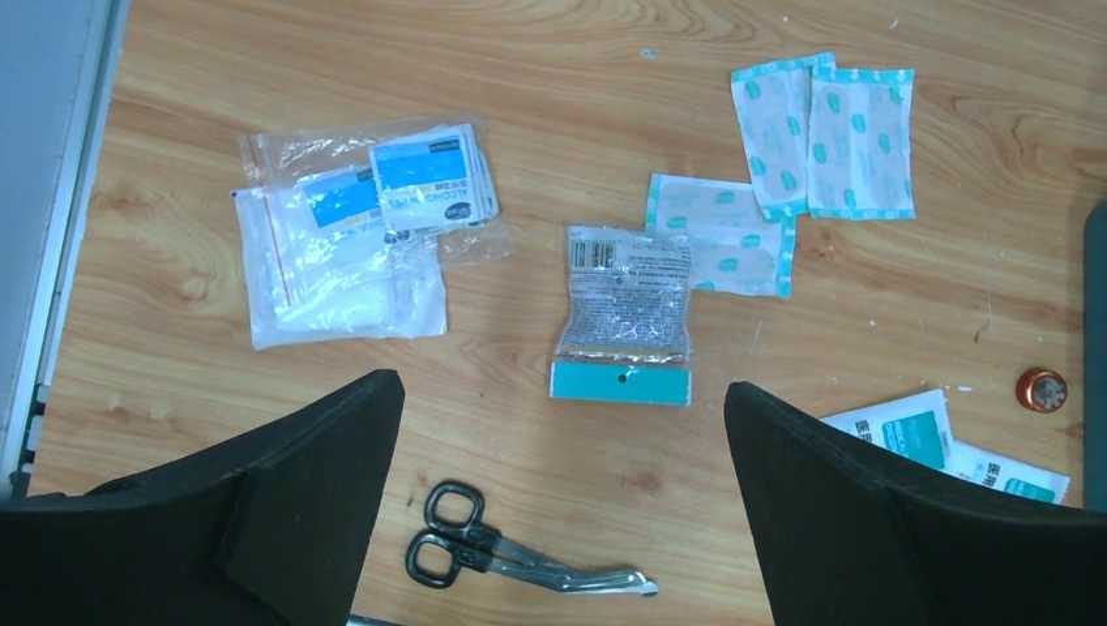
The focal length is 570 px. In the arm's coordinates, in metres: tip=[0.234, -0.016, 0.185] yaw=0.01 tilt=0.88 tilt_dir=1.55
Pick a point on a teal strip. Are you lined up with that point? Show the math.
Teal strip: at (582, 381)
Going straight down, the gripper lands at: (552, 354)
Offset right in the image ~ 0.017 m
Offset up in the image ~ -0.015 m
Image right, in the arm's axes = (cos(yaw), sin(yaw)) = (cos(0.01), sin(0.01)) = (1.000, 0.010)
Image up, in the arm's axes = (-sin(yaw), cos(yaw)) = (-0.010, 1.000)
Move = offset right * image right + offset up * image up = 0.017 * (1.000, 0.010) + (-0.015) * (-0.010, 1.000) = (0.017, -0.015) m
New position = tip + move = (0.234, -0.016) + (0.017, -0.015) = (0.251, -0.031) m
Length of the move = sqrt(0.017**2 + (-0.015)**2) = 0.023 m
Lined up (within 0.02 m)? 0.023 >= 0.02, so no
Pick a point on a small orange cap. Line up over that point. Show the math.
Small orange cap: at (1039, 387)
Going straight down, the gripper lands at: (552, 354)
Offset right in the image ~ 0.287 m
Offset up in the image ~ -0.016 m
Image right, in the arm's axes = (cos(yaw), sin(yaw)) = (cos(0.01), sin(0.01)) = (1.000, 0.010)
Image up, in the arm's axes = (-sin(yaw), cos(yaw)) = (-0.010, 1.000)
Move = offset right * image right + offset up * image up = 0.287 * (1.000, 0.010) + (-0.016) * (-0.010, 1.000) = (0.287, -0.013) m
New position = tip + move = (0.234, -0.016) + (0.287, -0.013) = (0.521, -0.029) m
Length of the move = sqrt(0.287**2 + (-0.013)**2) = 0.287 m
Already lined up (within 0.02 m)? 0.287 >= 0.02, so no
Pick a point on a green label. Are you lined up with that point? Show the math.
Green label: at (913, 440)
Going straight down, the gripper lands at: (552, 354)
Offset right in the image ~ 0.213 m
Offset up in the image ~ -0.047 m
Image right, in the arm's axes = (cos(yaw), sin(yaw)) = (cos(0.01), sin(0.01)) = (1.000, 0.010)
Image up, in the arm's axes = (-sin(yaw), cos(yaw)) = (-0.010, 1.000)
Move = offset right * image right + offset up * image up = 0.213 * (1.000, 0.010) + (-0.047) * (-0.010, 1.000) = (0.213, -0.045) m
New position = tip + move = (0.234, -0.016) + (0.213, -0.045) = (0.447, -0.061) m
Length of the move = sqrt(0.213**2 + (-0.045)**2) = 0.218 m
Lined up (within 0.02 m)? 0.218 >= 0.02, so no
